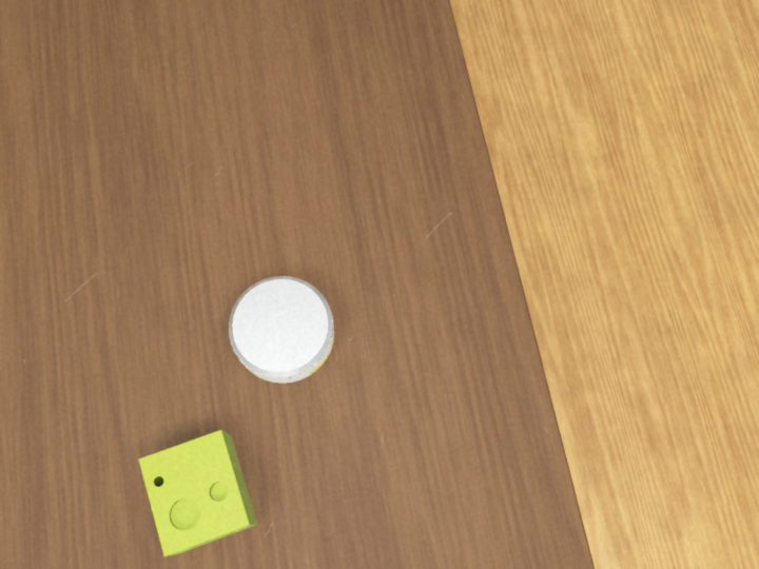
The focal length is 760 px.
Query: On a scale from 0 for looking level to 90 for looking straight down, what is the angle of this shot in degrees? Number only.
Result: 73
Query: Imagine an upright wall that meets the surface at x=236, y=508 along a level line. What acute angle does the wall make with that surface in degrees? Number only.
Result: 89
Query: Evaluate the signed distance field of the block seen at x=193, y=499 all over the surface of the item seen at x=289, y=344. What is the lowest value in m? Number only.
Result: 0.052
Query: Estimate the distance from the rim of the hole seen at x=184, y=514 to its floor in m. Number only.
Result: 0.005
